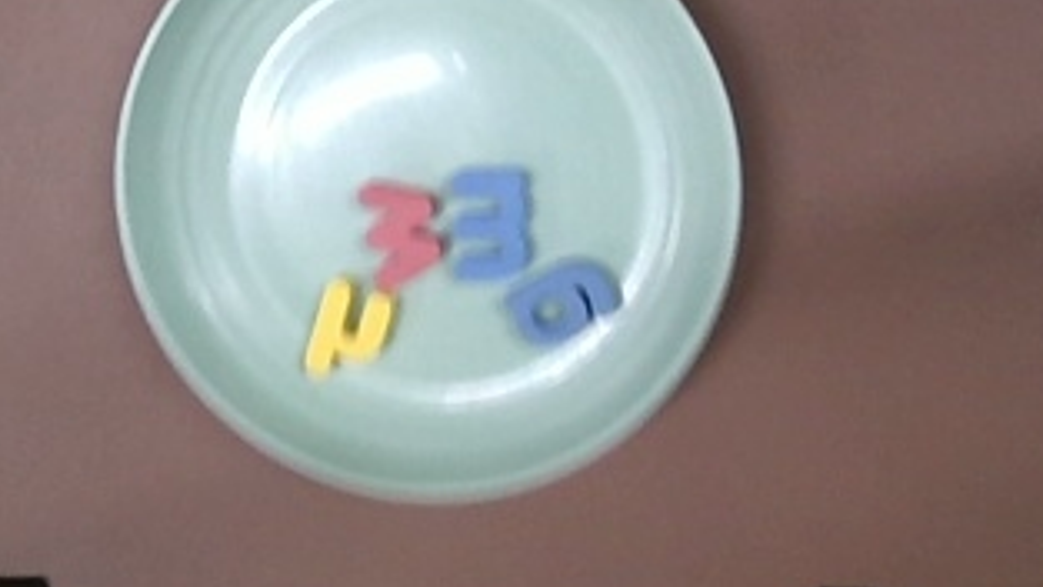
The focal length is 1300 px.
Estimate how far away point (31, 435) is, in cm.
46.0
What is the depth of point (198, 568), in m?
0.459
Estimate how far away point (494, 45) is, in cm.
41.9
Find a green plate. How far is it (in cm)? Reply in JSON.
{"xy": [434, 31], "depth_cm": 42.1}
